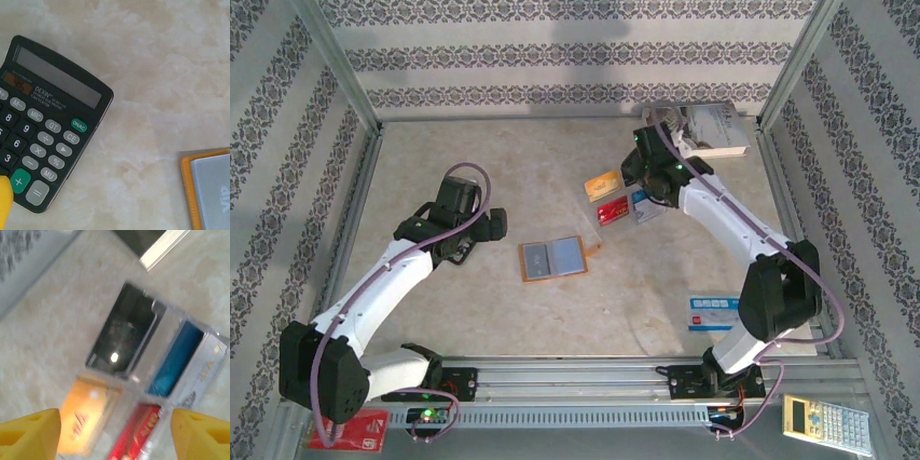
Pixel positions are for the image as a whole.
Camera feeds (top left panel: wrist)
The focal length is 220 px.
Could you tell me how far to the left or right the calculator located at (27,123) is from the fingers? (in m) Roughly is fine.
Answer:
The horizontal offset in the image from the tool tip to the calculator located at (27,123) is 0.09 m left.
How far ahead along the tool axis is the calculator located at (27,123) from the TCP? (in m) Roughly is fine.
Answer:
In the gripper's forward direction, the gap from the tips to the calculator located at (27,123) measures 0.12 m.
